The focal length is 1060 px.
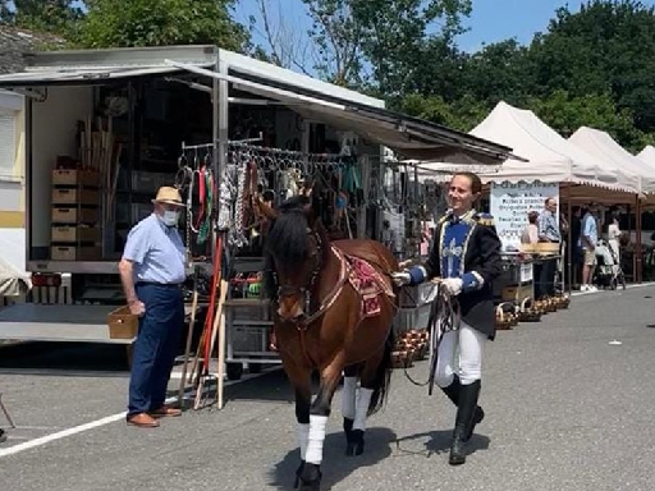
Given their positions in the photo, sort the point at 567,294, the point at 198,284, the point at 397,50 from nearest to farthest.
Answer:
1. the point at 198,284
2. the point at 567,294
3. the point at 397,50

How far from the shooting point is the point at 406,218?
1519 centimetres

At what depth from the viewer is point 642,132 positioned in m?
52.6

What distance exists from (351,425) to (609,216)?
70.5 feet

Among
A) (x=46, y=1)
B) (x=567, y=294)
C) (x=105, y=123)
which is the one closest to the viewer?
(x=105, y=123)

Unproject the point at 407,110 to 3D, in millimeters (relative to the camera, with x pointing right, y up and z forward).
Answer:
(3121, 5269, 41450)

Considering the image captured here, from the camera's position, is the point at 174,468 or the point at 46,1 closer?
the point at 174,468

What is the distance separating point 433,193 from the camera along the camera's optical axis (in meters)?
17.4

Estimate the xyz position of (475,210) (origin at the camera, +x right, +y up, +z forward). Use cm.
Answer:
(104, 25, 750)

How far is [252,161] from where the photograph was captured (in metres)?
10.7

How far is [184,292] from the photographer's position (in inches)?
436

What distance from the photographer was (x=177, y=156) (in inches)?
555

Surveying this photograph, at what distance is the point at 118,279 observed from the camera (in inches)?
518

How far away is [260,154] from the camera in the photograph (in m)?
11.3

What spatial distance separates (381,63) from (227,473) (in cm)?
4807

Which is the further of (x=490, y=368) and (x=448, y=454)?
(x=490, y=368)

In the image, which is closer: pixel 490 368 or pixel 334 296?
pixel 334 296

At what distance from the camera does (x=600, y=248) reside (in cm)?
2519

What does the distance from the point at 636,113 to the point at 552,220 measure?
3945 centimetres

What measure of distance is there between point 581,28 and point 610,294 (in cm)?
4736

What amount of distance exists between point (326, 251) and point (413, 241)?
888cm

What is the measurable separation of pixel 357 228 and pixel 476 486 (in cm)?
722

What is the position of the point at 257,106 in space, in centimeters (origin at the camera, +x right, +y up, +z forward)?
(-83, 166, 1274)
